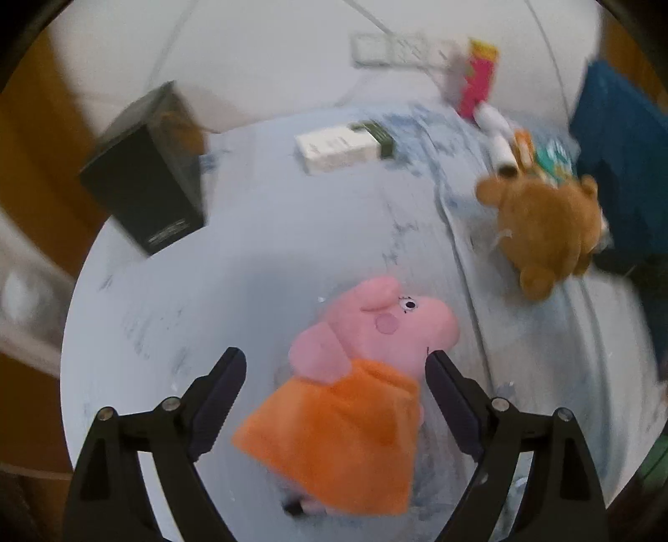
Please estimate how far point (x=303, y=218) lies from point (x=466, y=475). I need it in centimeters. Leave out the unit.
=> 33.5
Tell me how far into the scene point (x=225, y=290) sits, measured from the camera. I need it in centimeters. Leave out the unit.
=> 26.9
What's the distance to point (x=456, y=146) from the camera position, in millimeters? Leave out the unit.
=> 373
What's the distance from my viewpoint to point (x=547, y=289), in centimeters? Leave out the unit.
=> 18.7
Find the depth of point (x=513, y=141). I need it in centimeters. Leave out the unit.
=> 30.2
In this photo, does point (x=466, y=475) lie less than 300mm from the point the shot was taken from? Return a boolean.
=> true
